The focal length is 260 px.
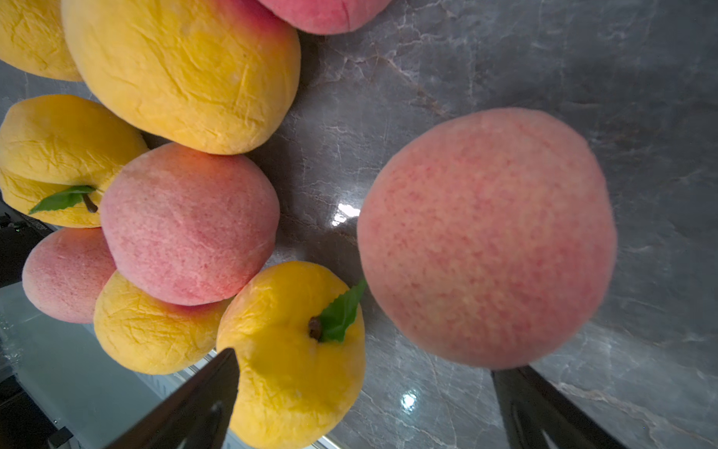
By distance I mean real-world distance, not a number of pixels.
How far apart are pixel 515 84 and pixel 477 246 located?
7.5 centimetres

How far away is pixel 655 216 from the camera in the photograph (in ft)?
0.308

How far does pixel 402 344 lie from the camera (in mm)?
156

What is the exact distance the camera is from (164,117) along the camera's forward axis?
0.097 m

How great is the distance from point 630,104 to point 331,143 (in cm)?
12.1

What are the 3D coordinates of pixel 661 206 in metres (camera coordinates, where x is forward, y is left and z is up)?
(0.092, -0.111, 0.006)

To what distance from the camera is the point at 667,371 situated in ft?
0.347

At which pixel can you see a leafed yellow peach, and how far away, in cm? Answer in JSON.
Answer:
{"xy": [293, 359], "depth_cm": 11.0}

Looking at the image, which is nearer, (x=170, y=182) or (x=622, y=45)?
(x=622, y=45)

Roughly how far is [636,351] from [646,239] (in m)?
0.047

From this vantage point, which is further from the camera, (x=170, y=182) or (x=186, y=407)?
(x=170, y=182)

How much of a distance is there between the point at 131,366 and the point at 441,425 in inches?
7.51

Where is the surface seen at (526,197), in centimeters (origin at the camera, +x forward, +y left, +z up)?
(5.9, -3.9, 0.6)

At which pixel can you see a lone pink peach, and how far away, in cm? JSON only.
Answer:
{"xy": [483, 240], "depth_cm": 6.1}

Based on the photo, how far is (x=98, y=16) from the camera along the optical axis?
0.080 m

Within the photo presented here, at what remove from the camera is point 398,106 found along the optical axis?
0.119 meters

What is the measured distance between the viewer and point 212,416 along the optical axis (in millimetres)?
86

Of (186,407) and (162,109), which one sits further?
(162,109)

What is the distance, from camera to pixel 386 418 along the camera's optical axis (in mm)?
178
